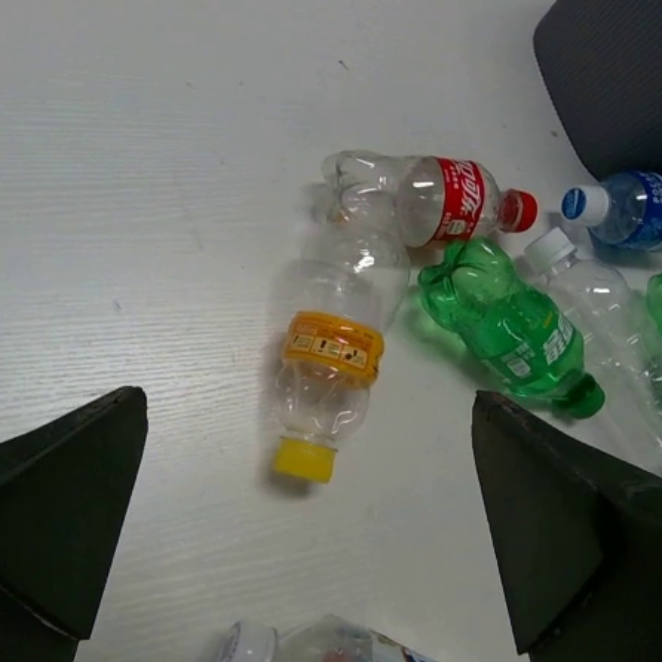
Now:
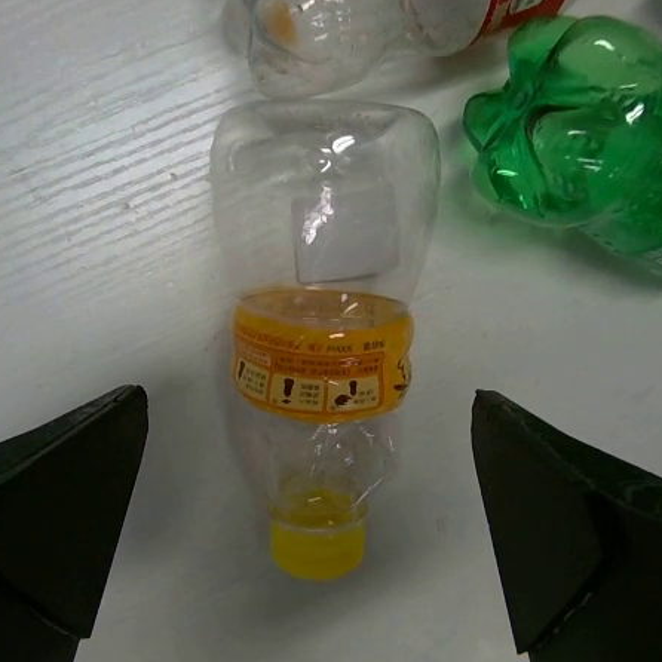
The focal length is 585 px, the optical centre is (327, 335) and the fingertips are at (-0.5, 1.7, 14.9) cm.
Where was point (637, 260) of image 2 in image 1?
[497, 370]
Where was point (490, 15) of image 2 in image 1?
[438, 230]
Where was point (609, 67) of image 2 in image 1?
[486, 256]
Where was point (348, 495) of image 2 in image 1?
[332, 422]
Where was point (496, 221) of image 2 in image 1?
[426, 341]
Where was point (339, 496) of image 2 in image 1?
[328, 425]
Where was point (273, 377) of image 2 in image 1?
[316, 339]
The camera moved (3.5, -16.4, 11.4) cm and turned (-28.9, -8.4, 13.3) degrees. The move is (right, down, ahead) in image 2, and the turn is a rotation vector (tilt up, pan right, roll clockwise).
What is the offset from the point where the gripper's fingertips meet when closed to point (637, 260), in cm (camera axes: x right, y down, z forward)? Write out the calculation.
In image 1: (497, 370)
Lens distortion: small
Corrected for the turn = (497, 370) rotated by (28.9, 8.4, -13.3) degrees = (591, -12)
Shift in y = -12 - 260 = -272 px
Pixels from centre = -12 - 335 = -347 px
Depth = (focal length × move down - pixels from centre × move ahead) / shift = (585 × (-16.4) - (-347) × 11.4) / (-272) = (-9594 - (-3955.8)) / (-272) = -5638.2 / (-272) = 20.7 cm
Right of the camera = (x - centre x) × depth / focal length = (637 - 327) × 20.7 / 585 = 11.0 cm
Down from the camera = (y - centre y) × depth / focal length = (260 - 335) × 20.7 / 585 = -2.7 cm
From the fingertips = (right, down, depth) - fingertips = (11.0, -2.7, 20.7) - (-0.5, 1.7, 14.9) = (11.5, -4.4, 5.8) cm
Between the fingers? no
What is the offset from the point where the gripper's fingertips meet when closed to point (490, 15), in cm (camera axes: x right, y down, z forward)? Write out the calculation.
In image 1: (438, 230)
Lens distortion: small
Corrected for the turn = (438, 230) rotated by (28.9, 8.4, -13.3) degrees = (498, -199)
Shift in y = -199 - 15 = -214 px
Pixels from centre = -199 - 335 = -534 px
Depth = (focal length × move down - pixels from centre × move ahead) / shift = (585 × (-16.4) - (-534) × 11.4) / (-214) = (-9594 - (-6087.6)) / (-214) = -3506.4 / (-214) = 16.4 cm
Right of the camera = (x - centre x) × depth / focal length = (490 - 327) × 16.4 / 585 = 4.6 cm
Down from the camera = (y - centre y) × depth / focal length = (15 - 335) × 16.4 / 585 = -9.0 cm
From the fingertips = (right, down, depth) - fingertips = (4.6, -9.0, 16.4) - (-0.5, 1.7, 14.9) = (5.1, -10.7, 1.5) cm
Between the fingers? no
